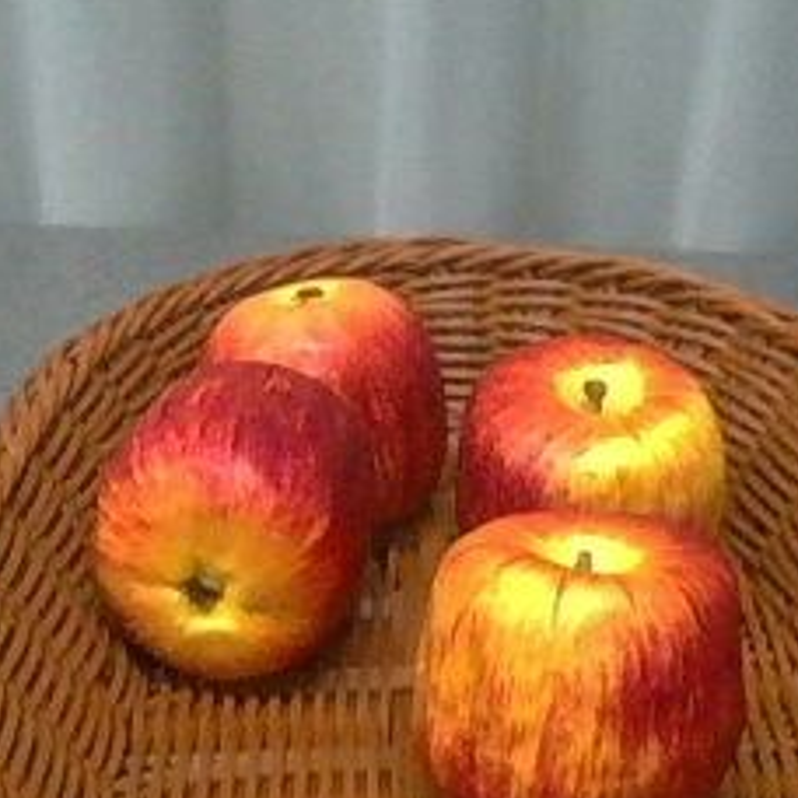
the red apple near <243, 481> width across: 6.4 cm.
